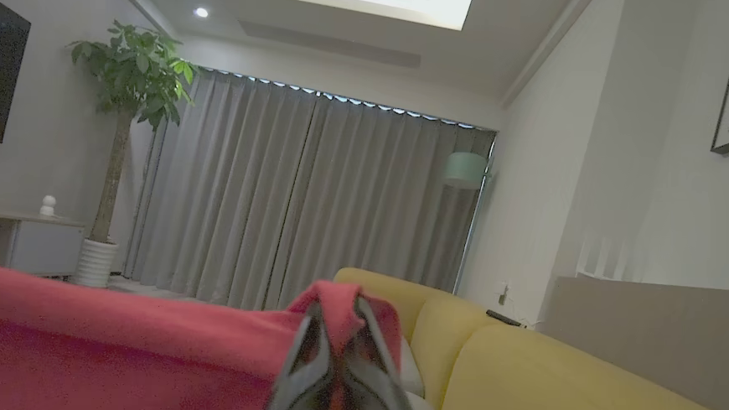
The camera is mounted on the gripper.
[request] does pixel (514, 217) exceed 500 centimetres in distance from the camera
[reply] no
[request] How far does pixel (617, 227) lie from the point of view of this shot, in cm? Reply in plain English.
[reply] Estimated at 164 centimetres.
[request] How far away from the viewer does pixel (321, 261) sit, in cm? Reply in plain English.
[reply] 361 centimetres or so.
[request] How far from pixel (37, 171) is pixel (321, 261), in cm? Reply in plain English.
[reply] About 216 centimetres apart.
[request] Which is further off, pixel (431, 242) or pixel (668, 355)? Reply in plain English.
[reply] Pixel (431, 242) is more distant.
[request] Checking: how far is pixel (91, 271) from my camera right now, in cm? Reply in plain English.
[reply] Around 288 centimetres.
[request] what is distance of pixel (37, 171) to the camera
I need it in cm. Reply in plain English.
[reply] 259 centimetres from the camera.
